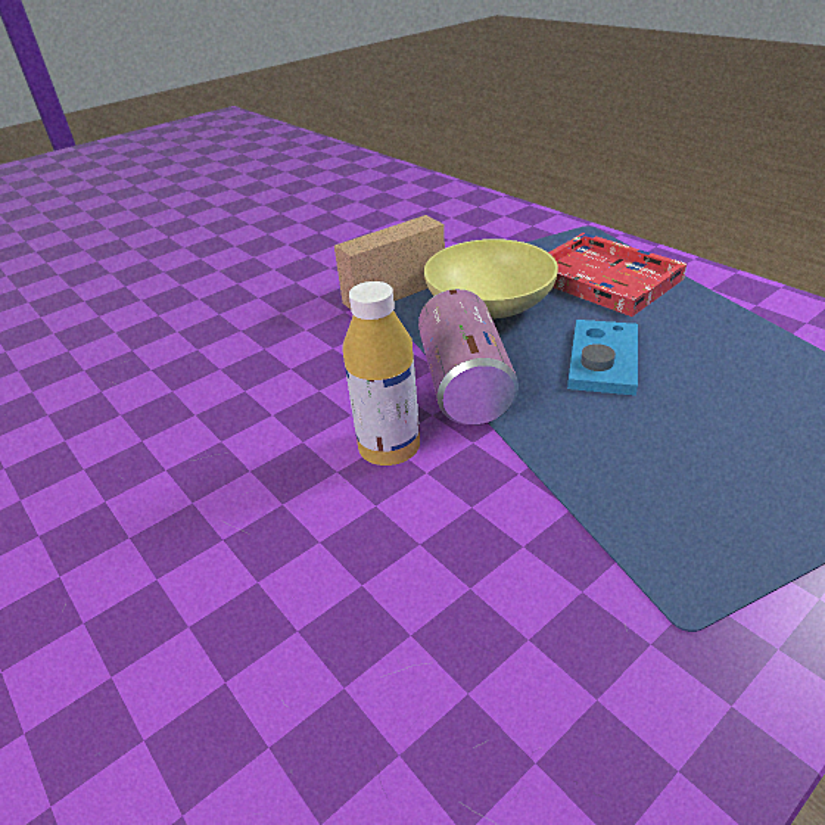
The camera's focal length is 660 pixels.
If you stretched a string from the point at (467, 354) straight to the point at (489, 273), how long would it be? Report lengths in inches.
9.5 inches.
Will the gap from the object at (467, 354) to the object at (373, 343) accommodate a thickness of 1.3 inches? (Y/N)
N.
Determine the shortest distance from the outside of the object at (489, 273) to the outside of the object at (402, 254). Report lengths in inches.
0.3 inches.
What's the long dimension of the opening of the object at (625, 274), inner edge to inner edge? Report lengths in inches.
4.6 inches.
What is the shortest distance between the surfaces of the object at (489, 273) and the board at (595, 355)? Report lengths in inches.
1.5 inches.
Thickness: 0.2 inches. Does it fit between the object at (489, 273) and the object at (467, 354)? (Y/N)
Y.
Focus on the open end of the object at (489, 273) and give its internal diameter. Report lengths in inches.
5.1 inches.
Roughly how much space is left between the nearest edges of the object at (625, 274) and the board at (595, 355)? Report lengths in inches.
1.2 inches.
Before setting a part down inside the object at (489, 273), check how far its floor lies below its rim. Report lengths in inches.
1.7 inches.
